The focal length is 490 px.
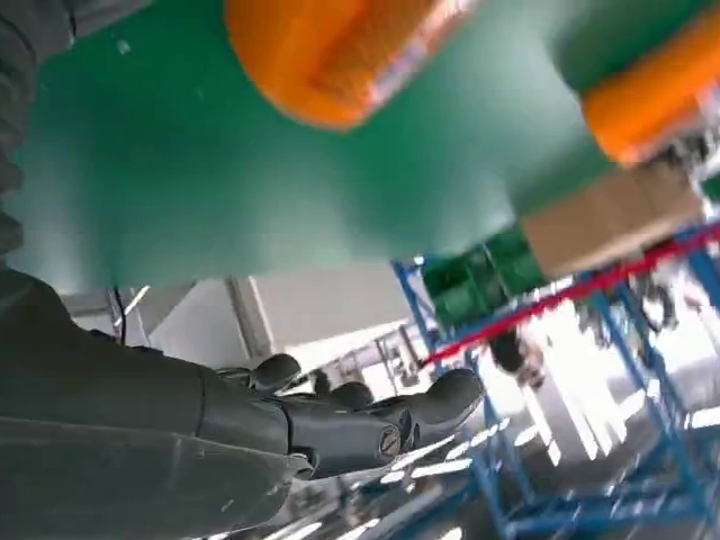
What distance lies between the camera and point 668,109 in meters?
0.411

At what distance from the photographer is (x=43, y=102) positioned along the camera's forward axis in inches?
10.32

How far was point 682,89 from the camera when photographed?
397 mm

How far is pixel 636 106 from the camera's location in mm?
414

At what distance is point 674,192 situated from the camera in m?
0.757

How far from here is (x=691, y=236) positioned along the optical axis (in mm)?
1897

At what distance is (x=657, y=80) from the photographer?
1.318 feet

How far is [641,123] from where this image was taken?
1.386 feet
